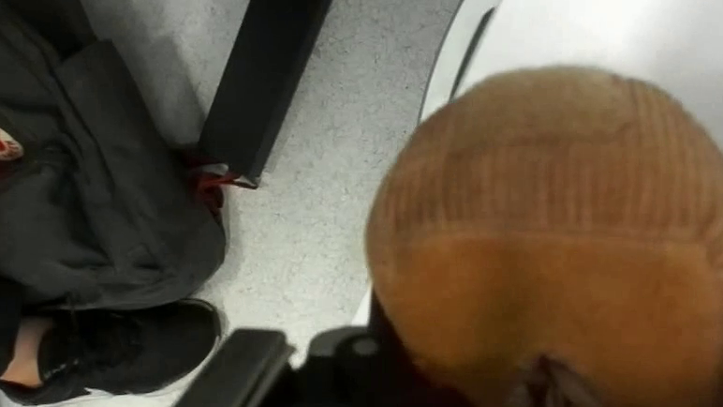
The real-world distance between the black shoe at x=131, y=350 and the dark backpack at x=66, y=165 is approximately 196 mm.
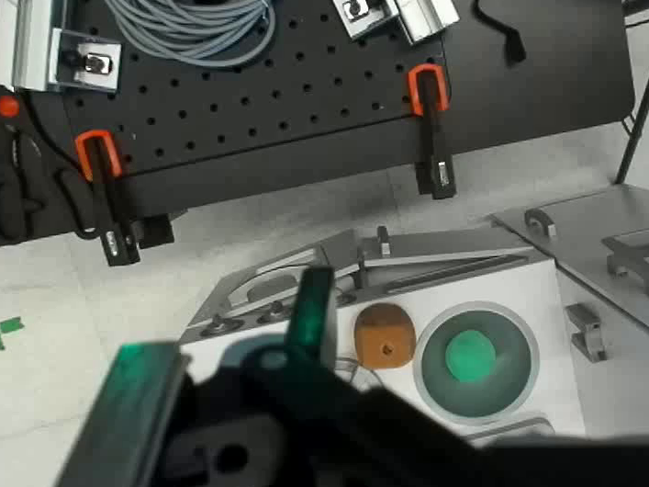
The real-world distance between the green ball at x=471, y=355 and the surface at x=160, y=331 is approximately 708 mm.
